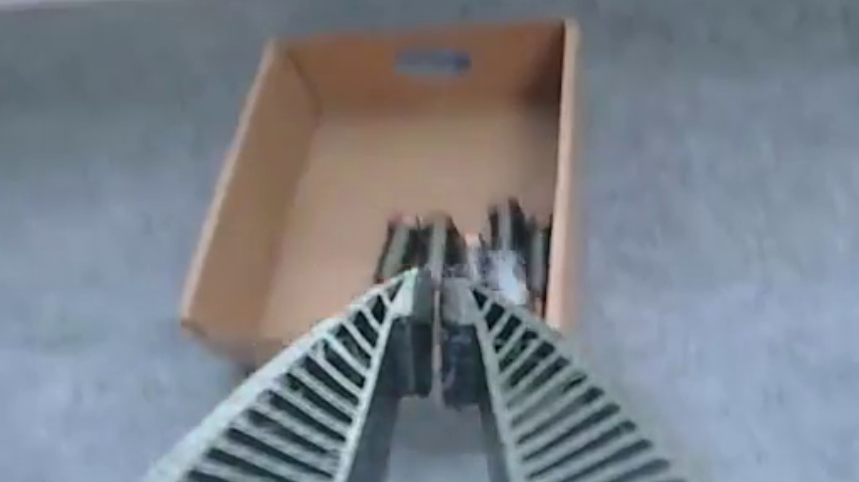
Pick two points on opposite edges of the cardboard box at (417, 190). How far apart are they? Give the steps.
Physical span ≈ 18.8 cm
Opposite edges: (211, 204), (574, 181)
Span in pixels = √((574 − 211)² + (204 − 181)²) = 364 px
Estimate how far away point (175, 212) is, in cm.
48.8
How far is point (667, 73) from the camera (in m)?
0.47
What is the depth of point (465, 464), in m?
0.37
